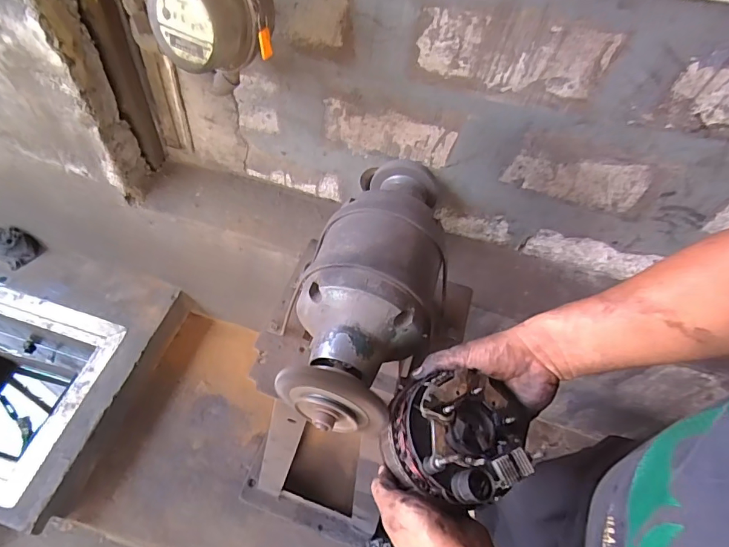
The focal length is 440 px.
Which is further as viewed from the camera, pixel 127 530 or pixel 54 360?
pixel 54 360

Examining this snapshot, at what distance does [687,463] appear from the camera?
0.284m

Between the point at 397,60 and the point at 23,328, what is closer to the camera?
the point at 397,60

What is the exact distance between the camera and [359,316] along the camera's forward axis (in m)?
0.491

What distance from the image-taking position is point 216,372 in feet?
4.557

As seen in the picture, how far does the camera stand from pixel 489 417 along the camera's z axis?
459 mm

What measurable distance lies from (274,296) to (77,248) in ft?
2.387

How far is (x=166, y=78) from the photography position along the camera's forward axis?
0.992 m

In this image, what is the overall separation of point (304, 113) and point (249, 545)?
111.4 cm

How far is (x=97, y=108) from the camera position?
0.920 metres

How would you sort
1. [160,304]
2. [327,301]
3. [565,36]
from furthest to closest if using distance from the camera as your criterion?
[160,304]
[565,36]
[327,301]

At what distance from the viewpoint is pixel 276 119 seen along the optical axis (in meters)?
1.028

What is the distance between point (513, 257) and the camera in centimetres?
116.8

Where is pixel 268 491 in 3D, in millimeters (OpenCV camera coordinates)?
(-272, 610, 1200)

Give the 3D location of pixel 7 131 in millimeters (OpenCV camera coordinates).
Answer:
(-889, -353, 1004)

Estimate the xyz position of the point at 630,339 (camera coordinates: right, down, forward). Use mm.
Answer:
(247, 63, 440)

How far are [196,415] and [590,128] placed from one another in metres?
1.262

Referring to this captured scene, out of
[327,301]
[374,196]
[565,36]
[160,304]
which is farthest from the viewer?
[160,304]

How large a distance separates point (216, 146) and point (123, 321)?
65.0 centimetres

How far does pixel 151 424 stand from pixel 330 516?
588mm

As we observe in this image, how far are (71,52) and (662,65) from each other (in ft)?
3.543

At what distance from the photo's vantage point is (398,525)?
16.06 inches
